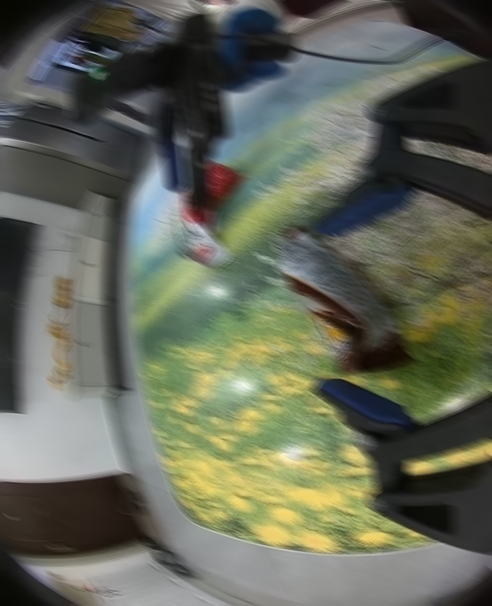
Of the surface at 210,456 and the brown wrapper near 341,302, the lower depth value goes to the brown wrapper near 341,302.
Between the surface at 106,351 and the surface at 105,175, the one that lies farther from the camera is the surface at 105,175.
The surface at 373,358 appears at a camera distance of 9.6 cm.
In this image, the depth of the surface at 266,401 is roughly 16.1 cm.
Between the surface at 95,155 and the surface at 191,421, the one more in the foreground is the surface at 191,421.
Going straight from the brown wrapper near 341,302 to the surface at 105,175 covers 242.4 cm.
